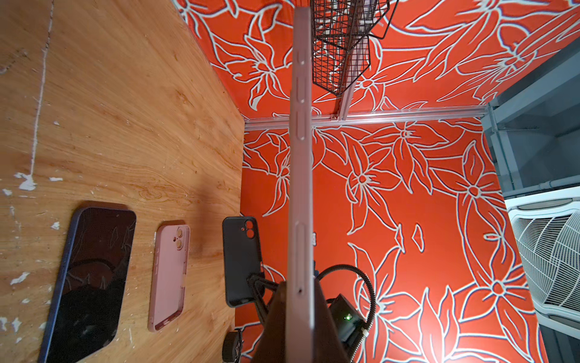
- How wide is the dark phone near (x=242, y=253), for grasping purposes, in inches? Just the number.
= 3
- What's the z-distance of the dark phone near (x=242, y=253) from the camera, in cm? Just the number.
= 43
